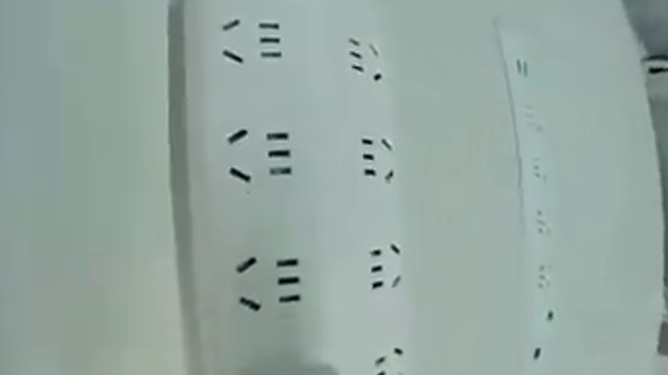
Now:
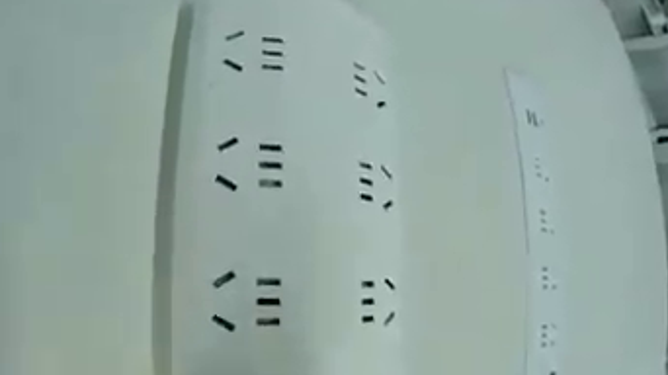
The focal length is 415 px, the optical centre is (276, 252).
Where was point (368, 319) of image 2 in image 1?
[378, 284]
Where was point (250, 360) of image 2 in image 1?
[276, 334]
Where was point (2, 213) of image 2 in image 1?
[26, 225]
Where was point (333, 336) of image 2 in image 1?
[347, 305]
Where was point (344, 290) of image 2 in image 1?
[355, 261]
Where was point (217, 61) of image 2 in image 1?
[217, 53]
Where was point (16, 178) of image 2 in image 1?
[34, 189]
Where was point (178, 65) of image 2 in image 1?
[176, 55]
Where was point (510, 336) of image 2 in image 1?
[509, 282]
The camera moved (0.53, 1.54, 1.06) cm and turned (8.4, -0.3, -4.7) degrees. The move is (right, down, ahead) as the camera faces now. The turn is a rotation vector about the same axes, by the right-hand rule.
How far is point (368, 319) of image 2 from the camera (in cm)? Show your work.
Match in image 1: (378, 284)
Lens distortion: small
Without the rotation = (378, 284) rotated by (-8.4, 0.3, 4.7) degrees = (377, 355)
Parallax in y = 355 - 319 = 36 px
Pixels from centre = 355 - 252 = 103 px
Depth = (focal length × move down - pixels from centre × move ahead) / parallax = (415 × 1.54 - 103 × 1.06) / 36 = (639.1 - 109.18) / 36 = 529.92 / 36 = 14.7 cm
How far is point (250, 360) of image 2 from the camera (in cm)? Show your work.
Match in image 1: (276, 334)
Lens distortion: small
Without the rotation = (276, 334) rotated by (-8.4, 0.3, 4.7) degrees = (269, 399)
Parallax in y = 399 - 360 = 39 px
Pixels from centre = 399 - 252 = 147 px
Depth = (focal length × move down - pixels from centre × move ahead) / parallax = (415 × 1.54 - 147 × 1.06) / 39 = (639.1 - 155.82) / 39 = 483.28 / 39 = 12.4 cm
